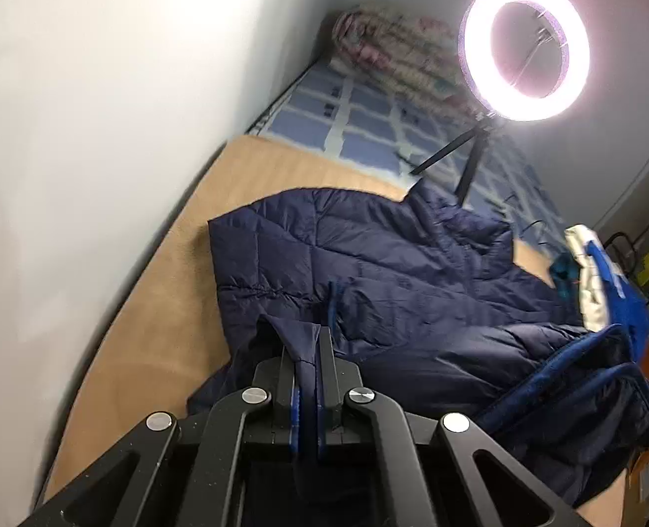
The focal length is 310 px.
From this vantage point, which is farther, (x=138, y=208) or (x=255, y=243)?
(x=255, y=243)

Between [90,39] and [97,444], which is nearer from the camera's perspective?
[90,39]

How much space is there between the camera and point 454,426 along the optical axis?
65mm

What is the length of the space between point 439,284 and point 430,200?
0.482 feet

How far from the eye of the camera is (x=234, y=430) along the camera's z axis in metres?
0.063

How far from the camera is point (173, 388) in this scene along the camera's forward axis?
0.718ft

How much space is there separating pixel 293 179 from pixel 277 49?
294 mm

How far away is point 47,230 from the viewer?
12.8 cm

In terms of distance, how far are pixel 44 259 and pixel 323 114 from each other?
2.104 ft

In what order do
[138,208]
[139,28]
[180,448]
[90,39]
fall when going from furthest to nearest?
[138,208] > [139,28] > [90,39] > [180,448]

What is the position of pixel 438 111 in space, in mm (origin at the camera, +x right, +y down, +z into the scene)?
(416, -541, 945)

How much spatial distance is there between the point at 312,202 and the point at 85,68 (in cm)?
30.4

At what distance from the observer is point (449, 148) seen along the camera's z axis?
0.524m

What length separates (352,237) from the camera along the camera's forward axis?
37.3cm

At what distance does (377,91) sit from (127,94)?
35.47 inches

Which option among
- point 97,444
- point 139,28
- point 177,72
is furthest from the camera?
point 177,72

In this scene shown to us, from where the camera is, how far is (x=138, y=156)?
213 millimetres

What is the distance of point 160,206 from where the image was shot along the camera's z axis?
297mm

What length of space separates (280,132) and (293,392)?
536mm

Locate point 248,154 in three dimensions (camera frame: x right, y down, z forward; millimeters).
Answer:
(-111, -159, 418)

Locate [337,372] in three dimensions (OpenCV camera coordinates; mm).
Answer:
(4, 34, 90)

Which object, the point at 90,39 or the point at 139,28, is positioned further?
the point at 139,28

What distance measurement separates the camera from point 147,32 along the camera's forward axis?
13.9 centimetres
